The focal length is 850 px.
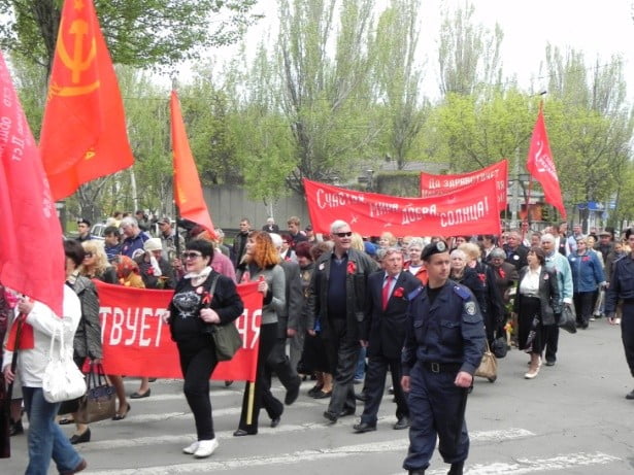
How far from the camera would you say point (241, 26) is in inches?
700

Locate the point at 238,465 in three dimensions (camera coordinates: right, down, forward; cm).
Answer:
(-61, 176, 660)

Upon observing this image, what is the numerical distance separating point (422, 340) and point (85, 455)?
2.92 m

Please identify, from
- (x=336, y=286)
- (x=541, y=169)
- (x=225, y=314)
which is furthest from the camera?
(x=541, y=169)

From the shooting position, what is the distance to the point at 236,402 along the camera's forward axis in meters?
9.05

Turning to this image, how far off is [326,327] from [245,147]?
2959 cm

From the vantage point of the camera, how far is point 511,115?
118 feet

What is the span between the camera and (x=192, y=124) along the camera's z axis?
40031 millimetres

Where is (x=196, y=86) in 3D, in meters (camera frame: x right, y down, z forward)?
(-5.65, -7.10, 39.94)

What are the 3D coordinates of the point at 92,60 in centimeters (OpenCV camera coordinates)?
(-194, -153, 736)

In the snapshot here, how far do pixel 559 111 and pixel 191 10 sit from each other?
2435cm

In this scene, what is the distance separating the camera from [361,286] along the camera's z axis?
8.06m

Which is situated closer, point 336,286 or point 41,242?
point 41,242

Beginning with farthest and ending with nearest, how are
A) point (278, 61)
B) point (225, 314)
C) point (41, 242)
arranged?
point (278, 61), point (225, 314), point (41, 242)

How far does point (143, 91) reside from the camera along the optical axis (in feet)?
137

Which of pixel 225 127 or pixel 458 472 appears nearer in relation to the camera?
pixel 458 472

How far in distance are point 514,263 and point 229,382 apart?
5.74 metres

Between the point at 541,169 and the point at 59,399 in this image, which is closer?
the point at 59,399

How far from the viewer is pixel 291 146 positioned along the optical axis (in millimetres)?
36062

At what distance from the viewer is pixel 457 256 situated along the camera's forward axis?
30.6 feet

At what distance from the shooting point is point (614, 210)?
5200 centimetres

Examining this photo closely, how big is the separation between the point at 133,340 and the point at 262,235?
5.07 feet

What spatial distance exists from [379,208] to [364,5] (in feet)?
83.7
